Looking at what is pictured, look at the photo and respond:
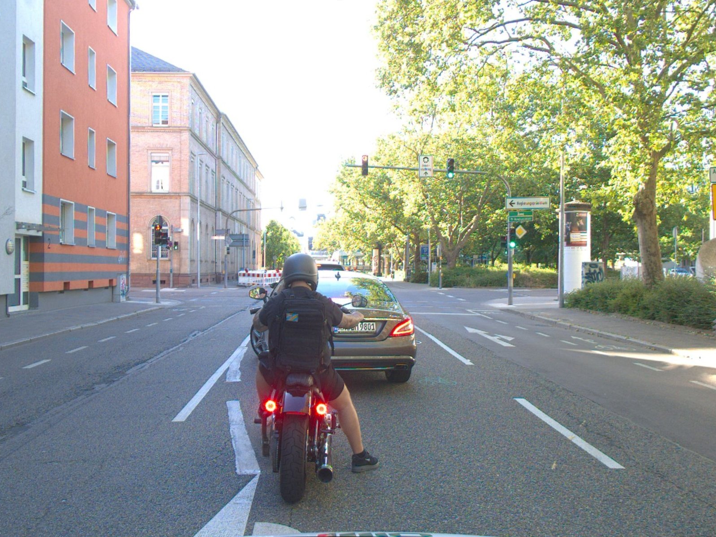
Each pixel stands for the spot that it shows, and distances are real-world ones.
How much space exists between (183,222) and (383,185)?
26.9 metres

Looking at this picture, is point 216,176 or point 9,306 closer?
point 9,306

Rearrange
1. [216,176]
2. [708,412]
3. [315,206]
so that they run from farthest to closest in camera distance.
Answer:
[216,176]
[315,206]
[708,412]

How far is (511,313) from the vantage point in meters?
25.7

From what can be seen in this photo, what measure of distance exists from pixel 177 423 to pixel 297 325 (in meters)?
2.82

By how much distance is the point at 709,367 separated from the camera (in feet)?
39.7

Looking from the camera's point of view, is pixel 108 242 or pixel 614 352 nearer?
pixel 614 352

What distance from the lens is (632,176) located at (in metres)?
22.2

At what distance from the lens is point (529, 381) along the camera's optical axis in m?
9.95

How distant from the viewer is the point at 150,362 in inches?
463

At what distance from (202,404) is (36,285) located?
15.8m

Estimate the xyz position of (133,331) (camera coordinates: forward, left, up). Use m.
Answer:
(17.22, 5.40, -1.45)

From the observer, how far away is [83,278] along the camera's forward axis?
25.0m

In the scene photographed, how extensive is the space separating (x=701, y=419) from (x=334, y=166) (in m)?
68.5

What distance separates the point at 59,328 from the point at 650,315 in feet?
50.8

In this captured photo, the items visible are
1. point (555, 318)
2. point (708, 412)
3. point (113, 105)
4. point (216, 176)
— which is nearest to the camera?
point (708, 412)

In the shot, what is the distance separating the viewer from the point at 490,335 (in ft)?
54.8

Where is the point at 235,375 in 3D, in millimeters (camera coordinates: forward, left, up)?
(10253, 1749, -1446)

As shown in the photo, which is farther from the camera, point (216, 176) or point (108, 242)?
point (216, 176)

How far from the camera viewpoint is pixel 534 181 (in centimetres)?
4928

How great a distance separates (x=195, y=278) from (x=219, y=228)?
1093 centimetres

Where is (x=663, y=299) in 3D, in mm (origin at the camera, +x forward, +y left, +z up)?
(19100, -7974, -769)

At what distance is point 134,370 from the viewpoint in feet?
36.1
